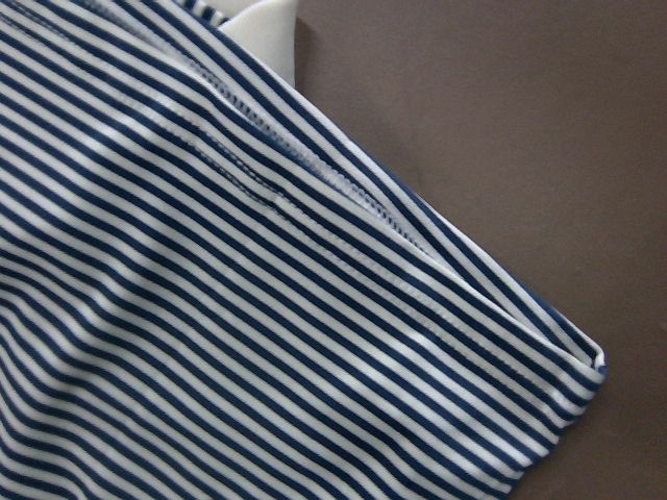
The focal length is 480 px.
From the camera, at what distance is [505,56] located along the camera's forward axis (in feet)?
0.556

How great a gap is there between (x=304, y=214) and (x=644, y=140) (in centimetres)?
12.2

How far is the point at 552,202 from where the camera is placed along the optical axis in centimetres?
16.9

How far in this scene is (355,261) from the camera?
16.5 centimetres

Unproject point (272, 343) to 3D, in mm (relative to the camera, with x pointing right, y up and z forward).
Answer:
(-21, -33, 166)

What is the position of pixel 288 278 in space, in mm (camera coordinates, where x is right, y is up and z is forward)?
(-16, -10, 167)

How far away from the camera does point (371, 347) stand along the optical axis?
0.547 feet

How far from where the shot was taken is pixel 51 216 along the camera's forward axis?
6.36 inches

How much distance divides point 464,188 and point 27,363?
16.1 centimetres

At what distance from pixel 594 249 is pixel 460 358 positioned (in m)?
0.061

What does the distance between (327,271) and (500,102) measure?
3.34 inches

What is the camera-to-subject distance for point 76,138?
6.43 inches

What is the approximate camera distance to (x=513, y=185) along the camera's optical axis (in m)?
0.169

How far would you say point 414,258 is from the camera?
0.542 ft

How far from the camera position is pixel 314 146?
0.531ft

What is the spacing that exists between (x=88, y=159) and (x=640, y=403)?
207 millimetres

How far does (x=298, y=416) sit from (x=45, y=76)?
5.75 inches

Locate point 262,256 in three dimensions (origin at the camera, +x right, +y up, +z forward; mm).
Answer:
(-25, -3, 166)
